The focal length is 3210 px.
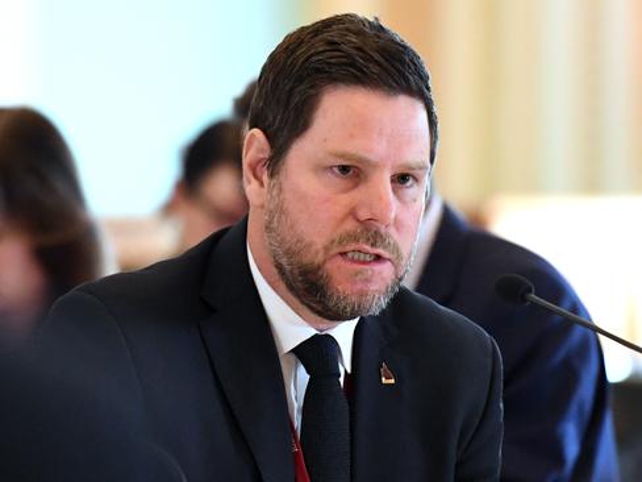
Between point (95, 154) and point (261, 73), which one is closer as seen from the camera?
point (261, 73)

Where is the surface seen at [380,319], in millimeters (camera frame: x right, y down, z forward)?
(91, 119, 4894)

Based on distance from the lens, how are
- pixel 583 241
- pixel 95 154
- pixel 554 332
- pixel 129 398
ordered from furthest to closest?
1. pixel 95 154
2. pixel 583 241
3. pixel 554 332
4. pixel 129 398

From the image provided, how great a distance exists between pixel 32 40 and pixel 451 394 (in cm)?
839

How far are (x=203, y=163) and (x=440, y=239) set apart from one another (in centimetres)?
201

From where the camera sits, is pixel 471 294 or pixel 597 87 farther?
pixel 597 87

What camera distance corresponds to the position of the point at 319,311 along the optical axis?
4.51 meters

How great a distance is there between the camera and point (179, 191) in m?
8.75

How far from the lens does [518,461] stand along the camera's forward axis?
5677 millimetres

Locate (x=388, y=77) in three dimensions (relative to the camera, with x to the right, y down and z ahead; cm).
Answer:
(9, -22, 440)

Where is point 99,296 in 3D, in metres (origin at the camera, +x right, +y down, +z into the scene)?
(-0.31, 0.08, 4.49)

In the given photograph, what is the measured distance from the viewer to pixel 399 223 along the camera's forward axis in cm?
443

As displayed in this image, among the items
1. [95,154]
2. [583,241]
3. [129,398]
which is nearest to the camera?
[129,398]

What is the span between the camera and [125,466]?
2462 millimetres

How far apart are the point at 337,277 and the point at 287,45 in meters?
0.34

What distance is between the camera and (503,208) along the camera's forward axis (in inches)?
414

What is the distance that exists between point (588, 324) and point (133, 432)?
7.39 feet

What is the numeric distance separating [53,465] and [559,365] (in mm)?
3632

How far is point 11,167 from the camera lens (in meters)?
6.51

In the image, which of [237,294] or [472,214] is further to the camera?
[472,214]

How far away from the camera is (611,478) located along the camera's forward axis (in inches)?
232

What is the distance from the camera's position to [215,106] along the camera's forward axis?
12886 millimetres

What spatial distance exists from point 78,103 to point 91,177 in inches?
12.1
